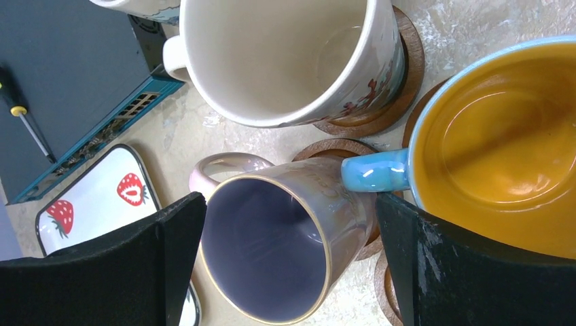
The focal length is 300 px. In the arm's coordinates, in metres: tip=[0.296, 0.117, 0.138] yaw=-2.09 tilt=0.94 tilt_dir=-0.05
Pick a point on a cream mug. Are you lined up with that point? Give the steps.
Cream mug: pixel (293, 62)
Going straight down, the gripper lands at: (366, 174)
Gap right in the image ≈ -0.039 m
Gap up in the image ≈ 0.086 m
Image right, in the arm's axes = (cos(yaw), sin(yaw)) = (cos(-2.09), sin(-2.09)) = (-0.496, -0.868)
Image up, in the arm's axes = (-sin(yaw), cos(yaw)) = (0.868, -0.496)
Move = gap right × image right + gap up × image up = -0.039 × (-0.496, -0.868) + 0.086 × (0.868, -0.496) = (0.094, -0.009) m
New position = tip + move = (0.296, 0.117) + (0.094, -0.009) = (0.390, 0.108) m
Length of the move = √(0.094² + (-0.009)²) = 0.094 m
Lined up (within 0.02 m)? 0.094 ≥ 0.02, so no
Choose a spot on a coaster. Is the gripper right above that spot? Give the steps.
Coaster: pixel (356, 125)
Going straight down, the gripper lands at: (366, 174)
Gap right in the image ≈ -0.005 m
Gap up in the image ≈ 0.041 m
Image right, in the arm's axes = (cos(yaw), sin(yaw)) = (cos(-2.09), sin(-2.09)) = (-0.496, -0.868)
Image up, in the arm's axes = (-sin(yaw), cos(yaw)) = (0.868, -0.496)
Move = gap right × image right + gap up × image up = -0.005 × (-0.496, -0.868) + 0.041 × (0.868, -0.496) = (0.038, -0.016) m
New position = tip + move = (0.296, 0.117) + (0.038, -0.016) = (0.334, 0.101) m
Length of the move = √(0.038² + (-0.016)²) = 0.041 m
Lined up (within 0.02 m)? 0.041 ≥ 0.02, so no
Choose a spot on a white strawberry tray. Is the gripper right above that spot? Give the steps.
White strawberry tray: pixel (109, 198)
Going straight down, the gripper lands at: (366, 174)
Gap right in the image ≈ -0.380 m
Gap up in the image ≈ -0.058 m
Image right, in the arm's axes = (cos(yaw), sin(yaw)) = (cos(-2.09), sin(-2.09)) = (-0.496, -0.868)
Image up, in the arm's axes = (-sin(yaw), cos(yaw)) = (0.868, -0.496)
Move = gap right × image right + gap up × image up = -0.380 × (-0.496, -0.868) + (-0.058) × (0.868, -0.496) = (0.138, 0.359) m
New position = tip + move = (0.296, 0.117) + (0.138, 0.359) = (0.434, 0.476) m
Length of the move = √(0.138² + 0.359²) = 0.385 m
Lined up (within 0.02 m)? 0.385 ≥ 0.02, so no
